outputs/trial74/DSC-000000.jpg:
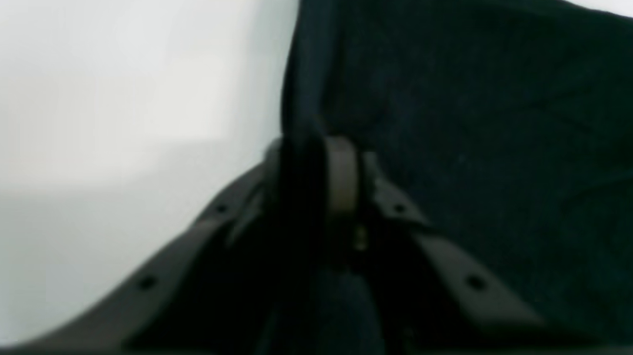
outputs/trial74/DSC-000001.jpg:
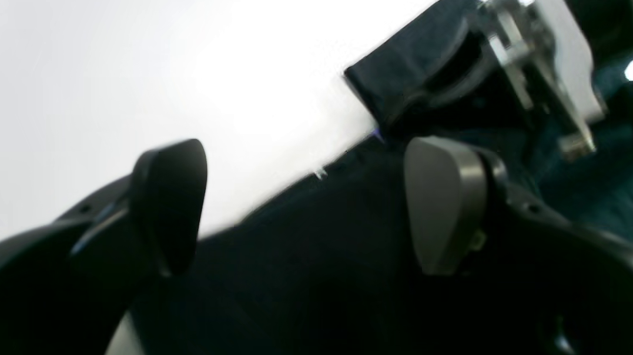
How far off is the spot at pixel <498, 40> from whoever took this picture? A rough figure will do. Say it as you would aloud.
Nineteen centimetres.
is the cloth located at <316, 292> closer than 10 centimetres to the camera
No.
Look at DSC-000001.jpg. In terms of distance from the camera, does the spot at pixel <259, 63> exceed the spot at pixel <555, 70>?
Yes.
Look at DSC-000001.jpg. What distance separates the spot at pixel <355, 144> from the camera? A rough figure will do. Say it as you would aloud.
Twenty-three centimetres.
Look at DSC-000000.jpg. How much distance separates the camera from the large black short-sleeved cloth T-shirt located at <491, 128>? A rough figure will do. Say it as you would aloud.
Fifteen centimetres.
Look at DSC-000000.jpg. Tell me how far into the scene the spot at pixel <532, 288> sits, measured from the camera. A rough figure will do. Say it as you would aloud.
Fifteen centimetres.
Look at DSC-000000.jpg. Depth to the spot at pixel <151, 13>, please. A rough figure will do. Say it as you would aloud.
Fifteen centimetres.
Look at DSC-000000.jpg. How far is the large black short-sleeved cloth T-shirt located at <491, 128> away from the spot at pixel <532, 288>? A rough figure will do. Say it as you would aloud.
Eight centimetres.
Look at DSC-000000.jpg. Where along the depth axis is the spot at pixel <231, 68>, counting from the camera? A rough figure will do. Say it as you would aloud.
Fifteen centimetres.
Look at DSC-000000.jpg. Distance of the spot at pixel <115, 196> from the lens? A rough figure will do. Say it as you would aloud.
Fourteen centimetres.
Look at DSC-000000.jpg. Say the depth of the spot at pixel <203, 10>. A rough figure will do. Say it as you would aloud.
Fifteen centimetres.
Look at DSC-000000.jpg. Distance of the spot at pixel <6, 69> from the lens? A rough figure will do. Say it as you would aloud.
Fourteen centimetres.
